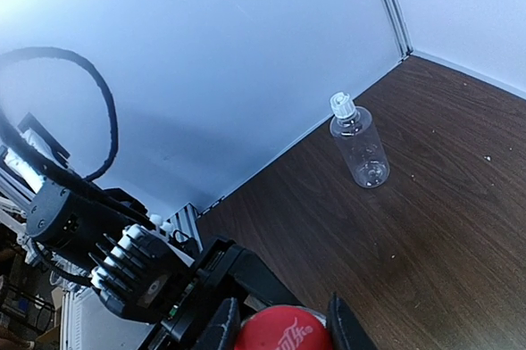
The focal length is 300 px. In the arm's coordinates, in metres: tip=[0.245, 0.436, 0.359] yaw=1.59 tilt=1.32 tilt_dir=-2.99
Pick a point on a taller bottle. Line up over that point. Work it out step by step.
Taller bottle: at (363, 148)
Going straight down, the gripper lands at: (282, 315)
Offset right in the image ≈ 0.025 m
Offset up in the image ≈ 0.318 m
Image right, in the arm's axes = (cos(yaw), sin(yaw)) = (cos(1.59), sin(1.59)) = (-0.019, 1.000)
Image up, in the arm's axes = (-sin(yaw), cos(yaw)) = (-1.000, -0.019)
Move = offset right * image right + offset up * image up = 0.025 * (-0.019, 1.000) + 0.318 * (-1.000, -0.019) = (-0.318, 0.019) m
Target = tip + move = (0.245, 0.436) + (-0.318, 0.019) = (-0.073, 0.455) m
Distance to move = sqrt((-0.318)^2 + 0.019^2) = 0.319 m
Lined up before the move (within 0.02 m)? 0.319 >= 0.02, so no
